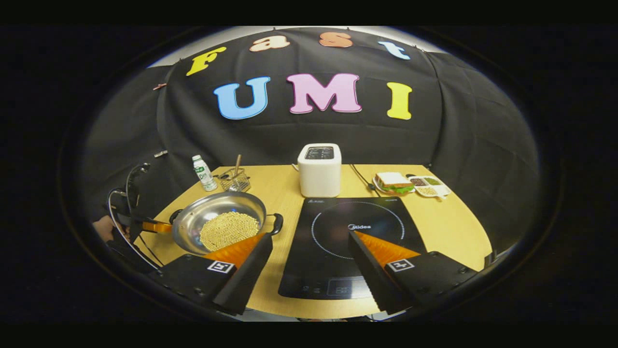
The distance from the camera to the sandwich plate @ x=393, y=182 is 39.3 centimetres.
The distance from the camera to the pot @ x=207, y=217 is 33.1 centimetres.
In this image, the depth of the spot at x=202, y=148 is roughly 74.3 centimetres.
